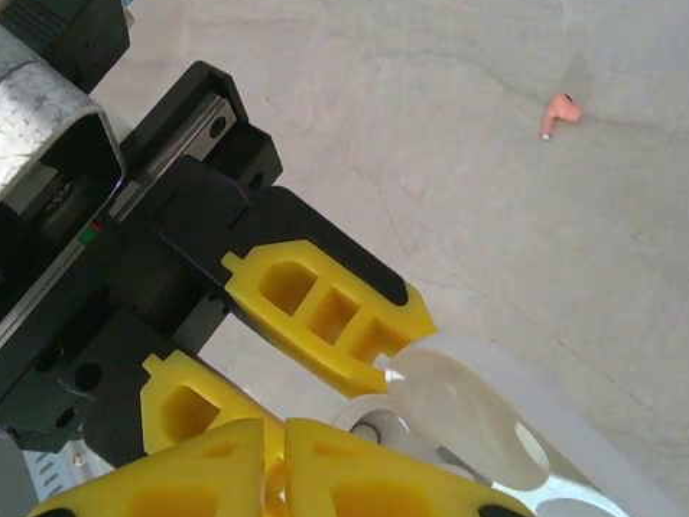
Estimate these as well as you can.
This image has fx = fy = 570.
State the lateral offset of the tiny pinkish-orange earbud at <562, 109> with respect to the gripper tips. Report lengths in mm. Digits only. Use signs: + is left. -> -199
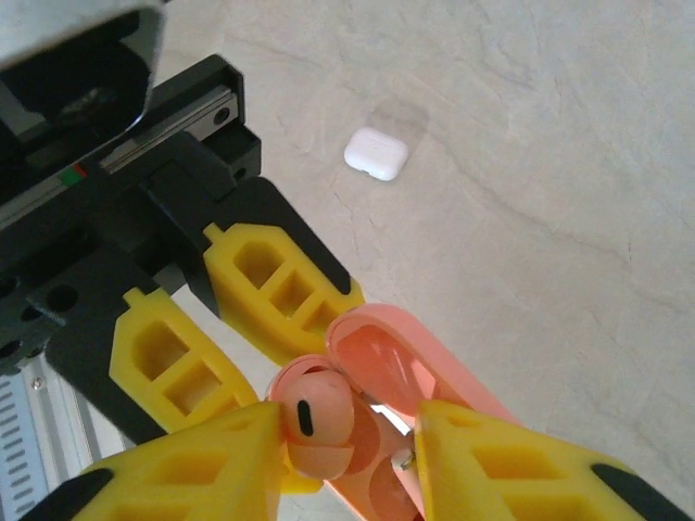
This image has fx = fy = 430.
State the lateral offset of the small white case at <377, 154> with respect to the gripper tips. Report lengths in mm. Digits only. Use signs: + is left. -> -31
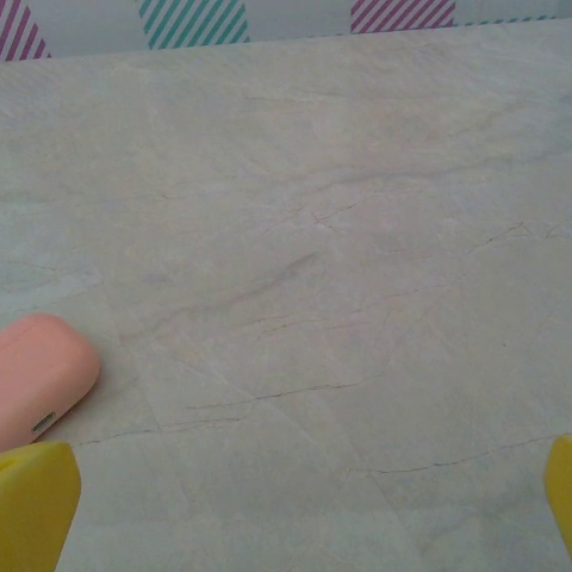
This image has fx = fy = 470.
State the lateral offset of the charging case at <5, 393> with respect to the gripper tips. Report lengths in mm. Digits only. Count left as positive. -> 106
